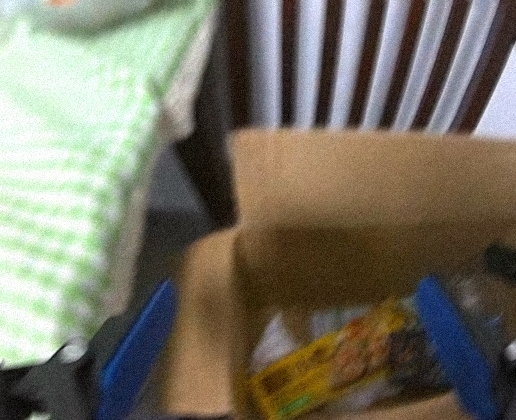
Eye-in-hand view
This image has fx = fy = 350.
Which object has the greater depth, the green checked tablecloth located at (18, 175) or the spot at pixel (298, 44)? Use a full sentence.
Of the two, the green checked tablecloth located at (18, 175) and the spot at pixel (298, 44), the farther is the spot at pixel (298, 44).
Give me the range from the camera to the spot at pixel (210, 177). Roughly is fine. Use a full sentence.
In this image, the depth of the spot at pixel (210, 177) is roughly 648 mm.
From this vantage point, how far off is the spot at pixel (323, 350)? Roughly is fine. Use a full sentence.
Seen from the camera, the spot at pixel (323, 350) lies at a depth of 353 mm.
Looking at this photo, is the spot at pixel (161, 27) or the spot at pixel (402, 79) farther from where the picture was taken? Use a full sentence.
Of the spot at pixel (161, 27) and the spot at pixel (402, 79), the more remote from the camera is the spot at pixel (402, 79).
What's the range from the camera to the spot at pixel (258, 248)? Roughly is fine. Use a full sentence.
The estimated depth of the spot at pixel (258, 248) from the camera is 309 mm.
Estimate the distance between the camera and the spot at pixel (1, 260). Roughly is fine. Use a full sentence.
Looking through the camera, the spot at pixel (1, 260) is about 139 mm away.
